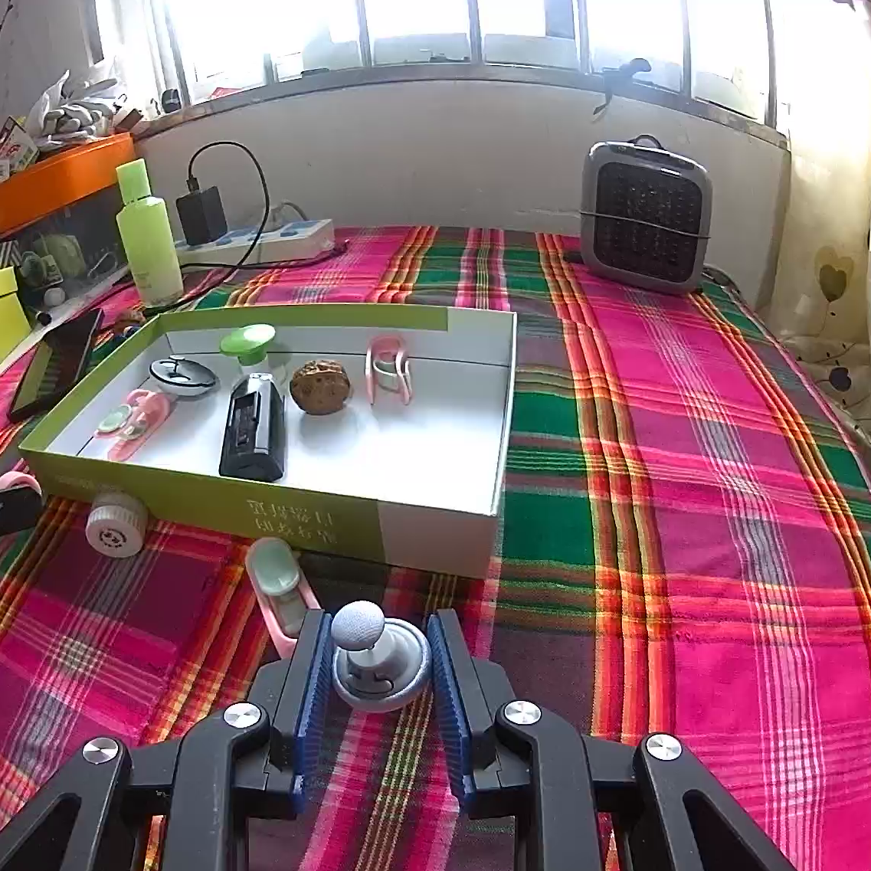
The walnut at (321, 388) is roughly 0.029m across.
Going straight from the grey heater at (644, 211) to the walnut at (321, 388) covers 0.319m.
